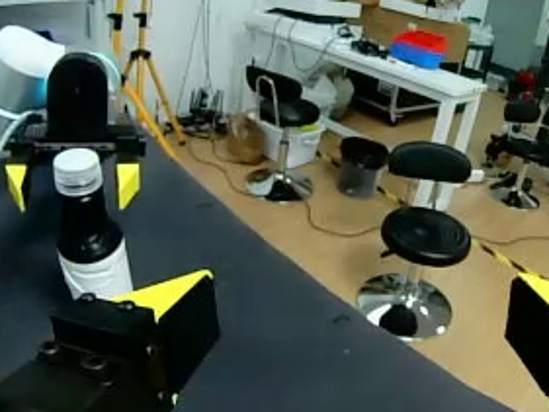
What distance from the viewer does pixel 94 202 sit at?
311mm

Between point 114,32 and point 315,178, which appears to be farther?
point 315,178

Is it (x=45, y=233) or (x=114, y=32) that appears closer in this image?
(x=45, y=233)

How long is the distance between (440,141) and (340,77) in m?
1.600

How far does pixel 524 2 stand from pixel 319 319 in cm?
540.1

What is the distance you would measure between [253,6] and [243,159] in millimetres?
1128

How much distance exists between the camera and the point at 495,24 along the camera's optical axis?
4.437m

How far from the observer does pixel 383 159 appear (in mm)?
2089

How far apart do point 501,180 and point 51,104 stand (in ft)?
8.925

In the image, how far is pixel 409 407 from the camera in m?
0.346

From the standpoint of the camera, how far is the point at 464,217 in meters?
2.088

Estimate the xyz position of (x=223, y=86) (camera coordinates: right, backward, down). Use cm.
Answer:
(-38.3, -285.5, -83.4)

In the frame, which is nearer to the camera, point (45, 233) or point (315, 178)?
point (45, 233)

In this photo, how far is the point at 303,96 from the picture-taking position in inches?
108.09

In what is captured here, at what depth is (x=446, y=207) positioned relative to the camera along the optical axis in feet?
7.125

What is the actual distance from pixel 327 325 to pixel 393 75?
5.155ft

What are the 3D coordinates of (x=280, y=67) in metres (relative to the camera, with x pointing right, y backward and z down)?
(0.020, -2.626, -0.911)

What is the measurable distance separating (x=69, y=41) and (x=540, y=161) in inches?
114.96

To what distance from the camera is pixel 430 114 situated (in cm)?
350.1

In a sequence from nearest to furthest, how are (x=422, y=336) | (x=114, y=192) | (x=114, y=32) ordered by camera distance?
(x=114, y=192) < (x=422, y=336) < (x=114, y=32)

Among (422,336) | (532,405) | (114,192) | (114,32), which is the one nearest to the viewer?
(114,192)

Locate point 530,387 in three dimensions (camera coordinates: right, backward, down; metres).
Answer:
(0.818, -1.114, 0.666)

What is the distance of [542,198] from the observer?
7.531 ft
